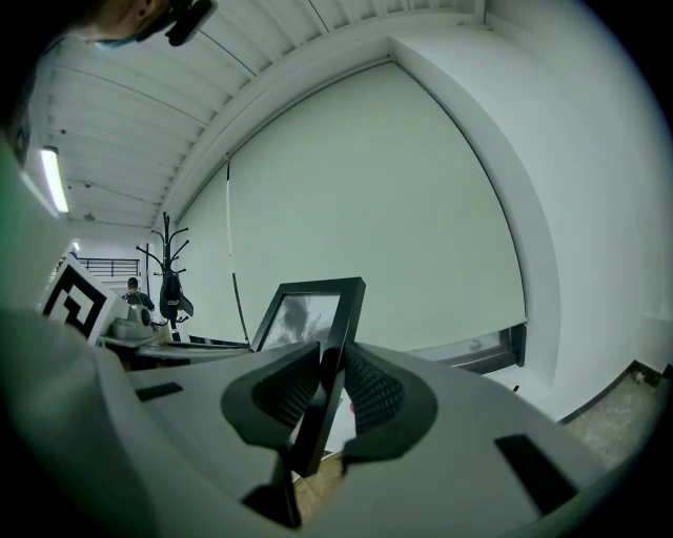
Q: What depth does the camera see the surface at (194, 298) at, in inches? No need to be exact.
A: Approximately 58 in.
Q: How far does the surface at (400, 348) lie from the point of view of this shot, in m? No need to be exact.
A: Approximately 0.66 m.
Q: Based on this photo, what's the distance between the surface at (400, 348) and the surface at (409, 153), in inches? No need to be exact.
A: Approximately 36 in.
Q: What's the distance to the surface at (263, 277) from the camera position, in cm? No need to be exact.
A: Approximately 98 cm.
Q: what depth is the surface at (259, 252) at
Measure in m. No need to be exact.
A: Approximately 1.00 m.
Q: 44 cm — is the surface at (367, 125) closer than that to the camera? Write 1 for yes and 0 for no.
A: 0
